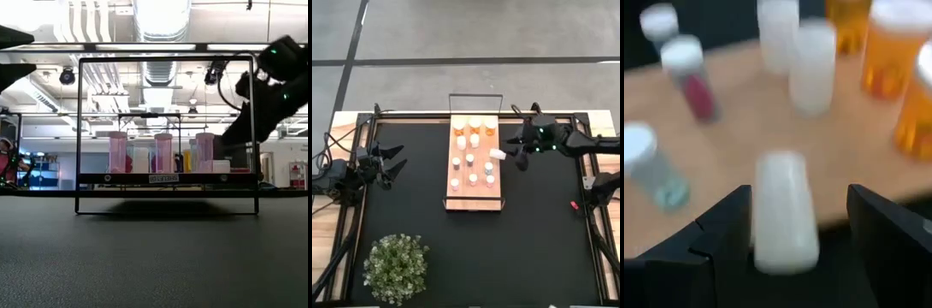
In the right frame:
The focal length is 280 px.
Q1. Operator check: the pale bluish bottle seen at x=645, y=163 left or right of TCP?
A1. left

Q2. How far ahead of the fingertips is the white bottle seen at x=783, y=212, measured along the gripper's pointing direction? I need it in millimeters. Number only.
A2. 27

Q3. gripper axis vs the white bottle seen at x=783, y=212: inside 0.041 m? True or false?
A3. True.

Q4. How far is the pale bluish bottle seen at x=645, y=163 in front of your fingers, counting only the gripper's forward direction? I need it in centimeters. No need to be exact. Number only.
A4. 3

